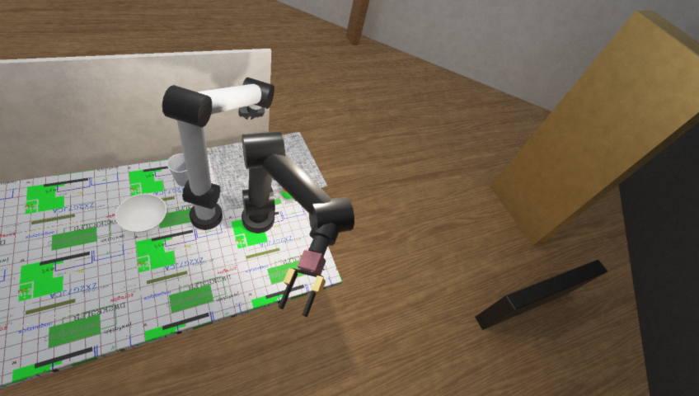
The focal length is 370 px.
Between the spot at pixel (200, 101) and the cup at pixel (178, 166), the one more in the foreground is the spot at pixel (200, 101).
From where the picture was taken, the bowl at pixel (141, 213) is about 1.3 m away.
The distance from the camera to the spot at pixel (157, 371) is 1.6 m.
The spot at pixel (132, 203) appears at a camera distance of 1.3 m.
The distance from the camera to the spot at pixel (673, 95) is 1.6 m.
